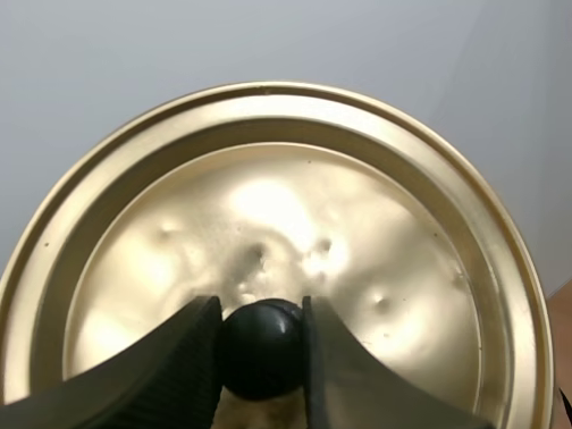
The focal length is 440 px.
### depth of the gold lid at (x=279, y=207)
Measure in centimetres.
The gold lid at (x=279, y=207) sits about 15.0 cm away.

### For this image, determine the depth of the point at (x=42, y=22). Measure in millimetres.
Estimated at 334 mm.

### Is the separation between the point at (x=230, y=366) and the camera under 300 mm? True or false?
true

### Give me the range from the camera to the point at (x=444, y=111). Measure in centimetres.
54.7 cm from the camera.

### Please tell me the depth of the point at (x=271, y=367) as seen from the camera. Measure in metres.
About 0.118 m from the camera.

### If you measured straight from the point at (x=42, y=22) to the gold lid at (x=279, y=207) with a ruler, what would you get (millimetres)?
About 294 mm apart.

